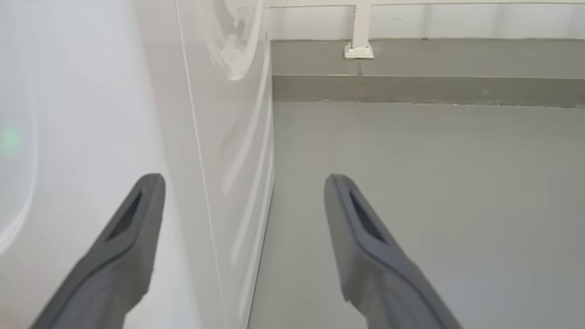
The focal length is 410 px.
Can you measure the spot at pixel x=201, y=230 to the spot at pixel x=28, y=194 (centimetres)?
11.9cm.

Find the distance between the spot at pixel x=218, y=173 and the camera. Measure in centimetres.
33.5cm.

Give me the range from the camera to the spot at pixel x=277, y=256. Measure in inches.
25.5in.

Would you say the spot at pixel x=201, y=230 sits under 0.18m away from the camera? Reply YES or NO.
NO.

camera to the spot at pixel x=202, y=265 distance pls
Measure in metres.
0.300m.

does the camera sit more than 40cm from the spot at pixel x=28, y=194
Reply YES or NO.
NO.

